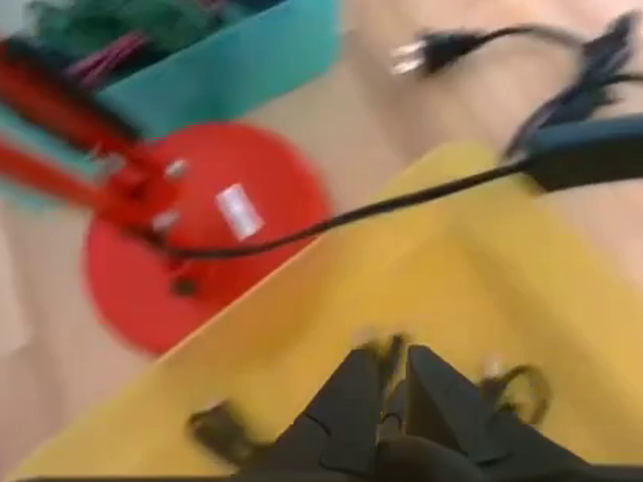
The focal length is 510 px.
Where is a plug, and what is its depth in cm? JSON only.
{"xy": [428, 55], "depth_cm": 30.6}
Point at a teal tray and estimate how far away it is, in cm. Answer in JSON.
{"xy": [269, 53], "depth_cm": 29.6}
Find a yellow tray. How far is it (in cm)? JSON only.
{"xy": [465, 272], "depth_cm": 26.9}
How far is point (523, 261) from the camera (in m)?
0.266
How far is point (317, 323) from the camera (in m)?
0.271
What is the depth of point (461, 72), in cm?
31.4
